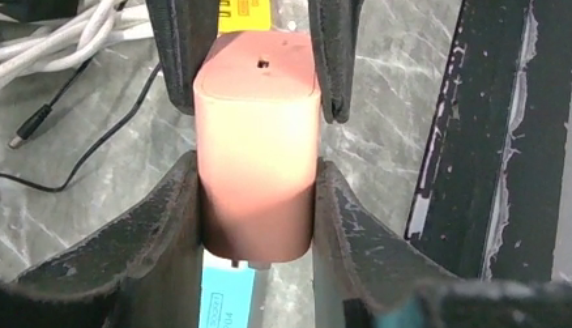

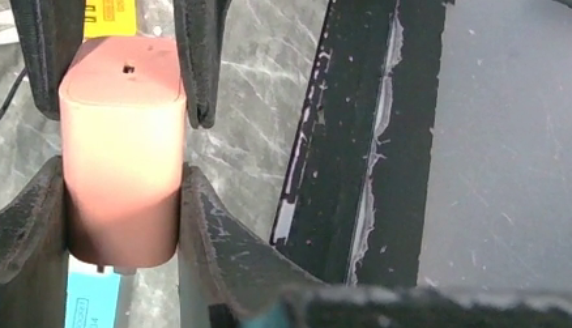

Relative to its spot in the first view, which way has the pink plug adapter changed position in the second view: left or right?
left
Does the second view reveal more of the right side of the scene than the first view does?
yes
